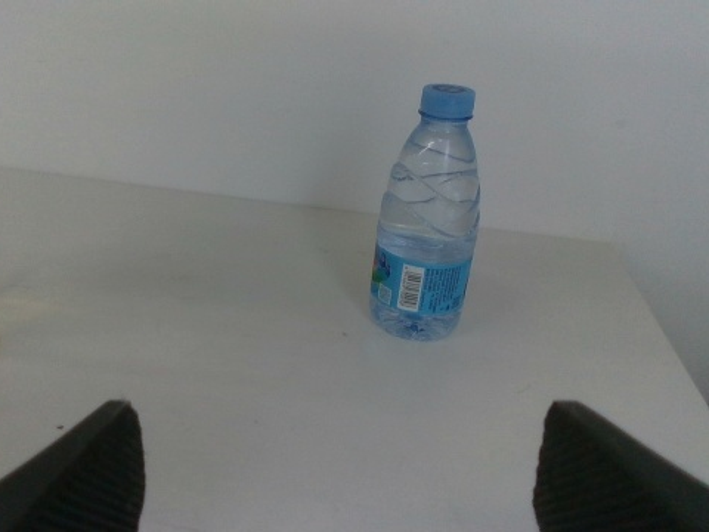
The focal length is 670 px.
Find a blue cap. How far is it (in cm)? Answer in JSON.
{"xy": [446, 98], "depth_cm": 38.1}
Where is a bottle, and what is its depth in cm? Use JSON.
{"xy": [426, 231], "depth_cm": 42.2}
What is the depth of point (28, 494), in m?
0.08
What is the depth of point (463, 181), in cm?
40.7
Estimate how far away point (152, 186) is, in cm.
67.9
